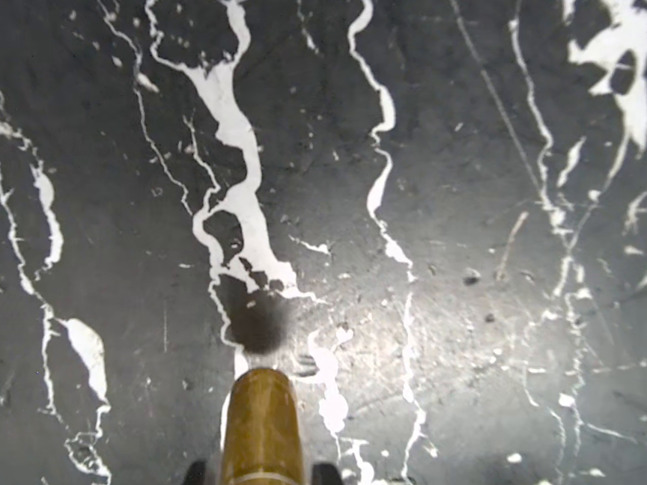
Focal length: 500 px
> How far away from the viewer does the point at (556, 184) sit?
138 mm
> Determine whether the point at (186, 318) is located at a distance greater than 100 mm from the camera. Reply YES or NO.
YES
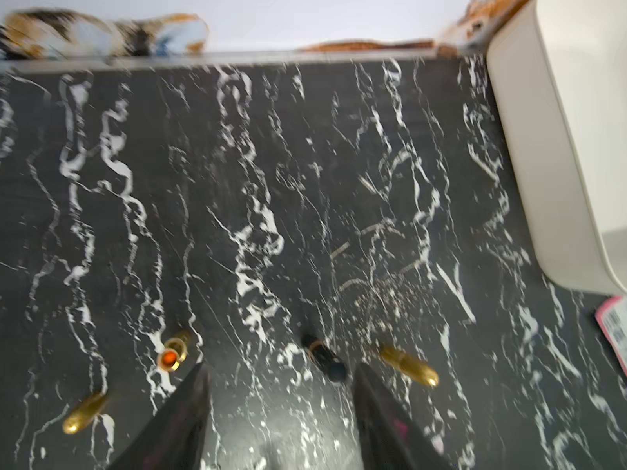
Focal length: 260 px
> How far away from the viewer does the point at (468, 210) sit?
368 mm
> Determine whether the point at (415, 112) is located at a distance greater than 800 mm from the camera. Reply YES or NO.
NO
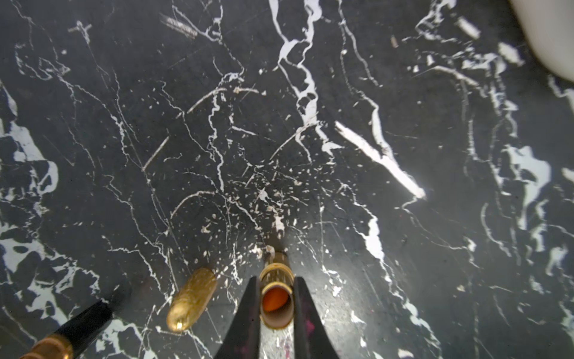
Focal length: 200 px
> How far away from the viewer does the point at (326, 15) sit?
141 mm
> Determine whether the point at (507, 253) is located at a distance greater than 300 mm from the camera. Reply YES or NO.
NO
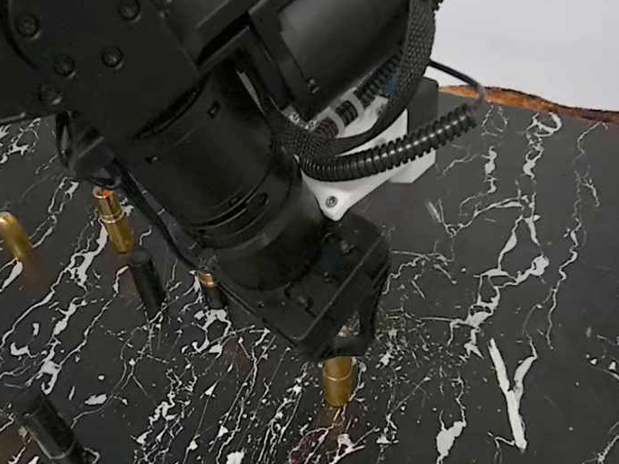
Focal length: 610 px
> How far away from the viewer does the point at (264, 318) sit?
294 mm
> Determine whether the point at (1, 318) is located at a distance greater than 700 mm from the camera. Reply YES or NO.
NO
